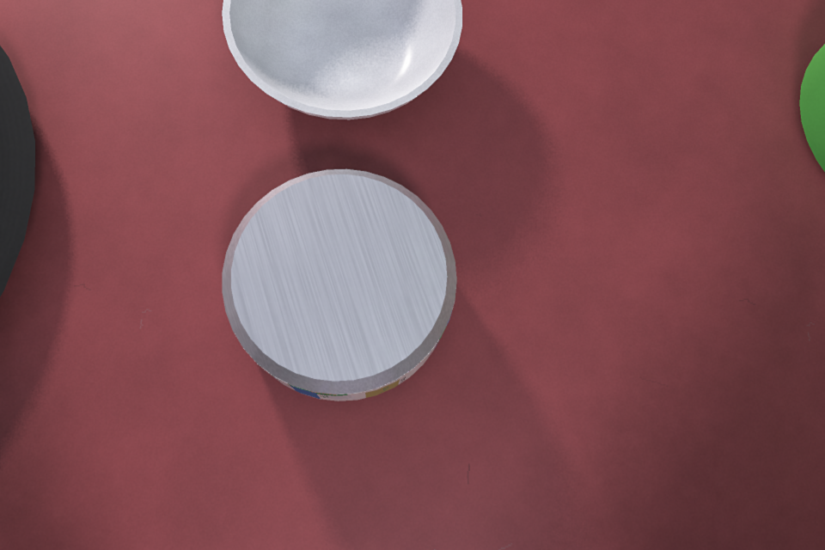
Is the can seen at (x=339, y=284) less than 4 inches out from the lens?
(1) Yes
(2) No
2
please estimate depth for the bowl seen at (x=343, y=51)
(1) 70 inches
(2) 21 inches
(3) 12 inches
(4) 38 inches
3
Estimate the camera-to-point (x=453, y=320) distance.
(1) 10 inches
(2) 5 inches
1
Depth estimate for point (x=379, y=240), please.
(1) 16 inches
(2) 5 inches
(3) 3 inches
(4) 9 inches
4
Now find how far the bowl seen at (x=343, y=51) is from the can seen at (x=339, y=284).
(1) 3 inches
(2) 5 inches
2
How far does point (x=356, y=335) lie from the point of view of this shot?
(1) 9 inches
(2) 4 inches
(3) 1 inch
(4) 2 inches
1
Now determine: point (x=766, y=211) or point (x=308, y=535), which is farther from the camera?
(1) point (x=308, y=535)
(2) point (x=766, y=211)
2
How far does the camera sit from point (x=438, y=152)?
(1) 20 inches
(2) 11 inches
2
